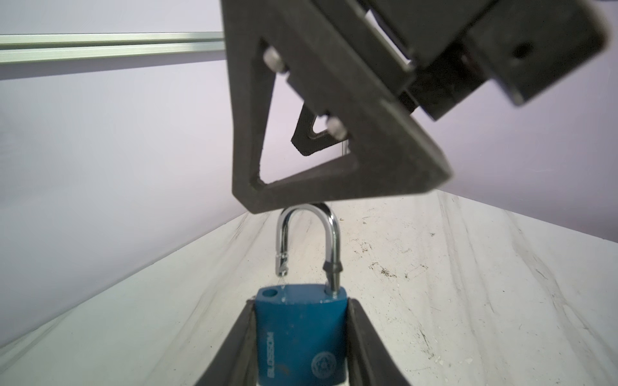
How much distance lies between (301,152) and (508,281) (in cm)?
44.4

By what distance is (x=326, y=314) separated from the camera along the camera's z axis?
8.5 cm

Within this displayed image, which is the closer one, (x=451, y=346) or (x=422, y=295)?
(x=451, y=346)

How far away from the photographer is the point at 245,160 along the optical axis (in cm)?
8.4

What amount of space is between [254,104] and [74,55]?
442 millimetres

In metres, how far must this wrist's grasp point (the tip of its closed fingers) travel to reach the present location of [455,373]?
0.312

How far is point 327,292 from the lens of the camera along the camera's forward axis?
0.090 metres

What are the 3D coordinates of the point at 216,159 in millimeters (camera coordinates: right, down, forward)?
(-215, -72, 537)

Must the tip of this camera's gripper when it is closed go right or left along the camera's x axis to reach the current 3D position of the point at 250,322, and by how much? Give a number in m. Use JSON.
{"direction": "left", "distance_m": 0.019}

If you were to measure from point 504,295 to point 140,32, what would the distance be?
2.388 feet

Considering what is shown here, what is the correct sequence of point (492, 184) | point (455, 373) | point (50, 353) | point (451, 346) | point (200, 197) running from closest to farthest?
point (455, 373) → point (451, 346) → point (50, 353) → point (200, 197) → point (492, 184)

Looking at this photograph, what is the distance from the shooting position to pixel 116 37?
34.1cm

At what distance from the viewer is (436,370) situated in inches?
10.98

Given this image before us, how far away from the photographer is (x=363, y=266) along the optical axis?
1.390ft

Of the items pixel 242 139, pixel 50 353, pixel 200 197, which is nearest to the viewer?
pixel 242 139

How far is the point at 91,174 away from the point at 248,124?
487 mm

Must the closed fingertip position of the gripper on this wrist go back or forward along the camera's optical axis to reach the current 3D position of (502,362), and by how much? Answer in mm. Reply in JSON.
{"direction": "forward", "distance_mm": 185}

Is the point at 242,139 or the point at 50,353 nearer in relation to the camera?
the point at 242,139

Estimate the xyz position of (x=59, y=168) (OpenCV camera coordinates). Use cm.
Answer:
(-41.0, -3.5, 36.4)

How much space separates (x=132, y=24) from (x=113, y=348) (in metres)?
0.488

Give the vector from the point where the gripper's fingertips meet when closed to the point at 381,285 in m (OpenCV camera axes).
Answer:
(0.139, 0.108, 0.292)

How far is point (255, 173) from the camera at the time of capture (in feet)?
0.293

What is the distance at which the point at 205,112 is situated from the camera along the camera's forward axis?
0.489 metres

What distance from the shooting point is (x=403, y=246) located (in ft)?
1.504

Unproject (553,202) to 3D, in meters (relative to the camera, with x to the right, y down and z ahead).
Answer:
(0.585, 0.027, 0.507)

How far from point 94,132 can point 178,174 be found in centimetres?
15.1

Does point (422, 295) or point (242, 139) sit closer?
point (242, 139)
